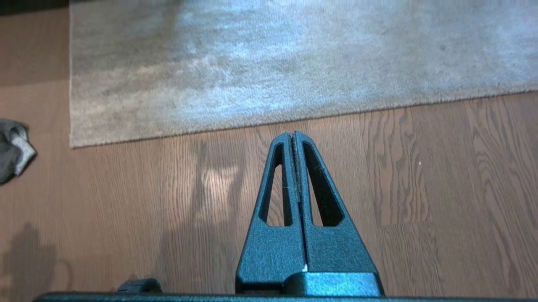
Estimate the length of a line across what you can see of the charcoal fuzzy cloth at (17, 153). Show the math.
True size ≈ 13.7 cm
Edges: (17, 122), (17, 175)
Size in pixels = 175 − 122 = 53 px
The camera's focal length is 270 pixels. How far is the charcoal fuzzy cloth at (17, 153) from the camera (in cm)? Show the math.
Depth = focal length × true size ÷ size in pixels = 270 × 13.7 ÷ 53 = 69.8 cm
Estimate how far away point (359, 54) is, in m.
0.671
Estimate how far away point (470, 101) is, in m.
0.644
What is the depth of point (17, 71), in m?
0.731
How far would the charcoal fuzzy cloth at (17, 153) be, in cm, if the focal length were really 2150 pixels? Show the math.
Depth = focal length × true size ÷ size in pixels = 2150 × 13.7 ÷ 53 = 555.8 cm
